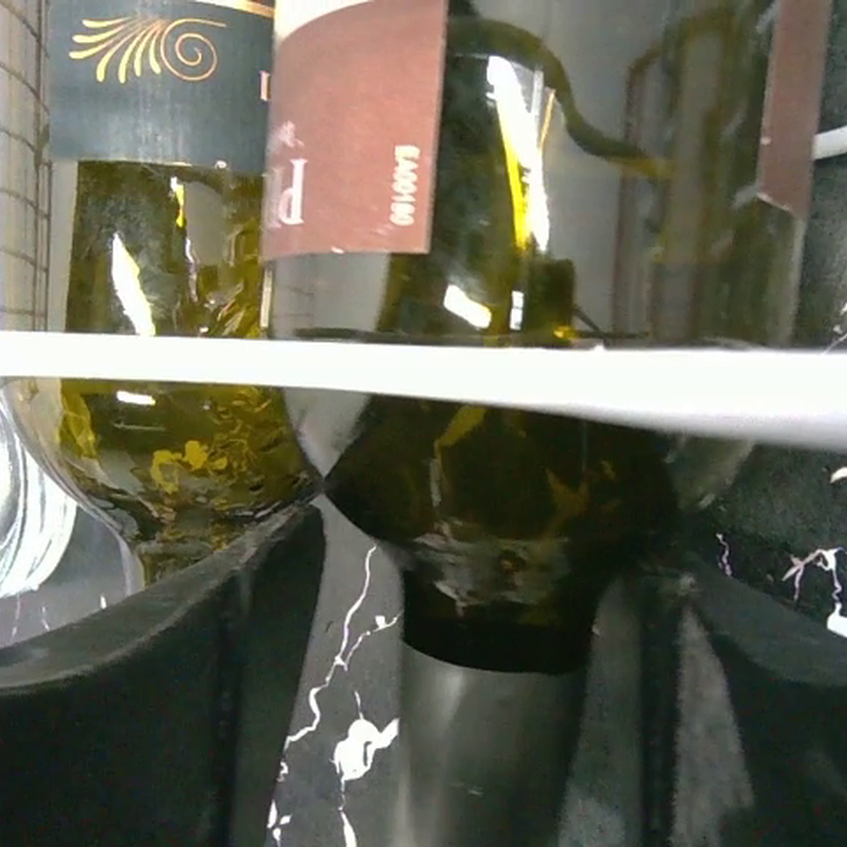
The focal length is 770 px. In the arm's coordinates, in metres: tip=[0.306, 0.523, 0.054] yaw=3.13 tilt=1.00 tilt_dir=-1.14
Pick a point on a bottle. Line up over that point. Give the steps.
Bottle: pixel (177, 454)
Spot straight below the gripper: (534, 507)
Gap right in the image: about -0.034 m
Gap up in the image: about 0.014 m
Image right, in the arm's axes = (cos(yaw), sin(yaw)) = (cos(3.13), sin(3.13)) = (-1.000, 0.012)
Image up, in the arm's axes = (-sin(yaw), cos(yaw)) = (-0.012, -1.000)
Move = gap right * image right + gap up * image up = -0.034 * (-1.000, 0.012) + 0.014 * (-0.012, -1.000) = (0.034, -0.014) m
Goal = tip + move = (0.306, 0.523) + (0.034, -0.014) = (0.340, 0.509) m
Distance to move = sqrt(0.034^2 + (-0.014)^2) = 0.037 m
Lined up before the move (within 0.02 m)? 0.037 >= 0.02, so no
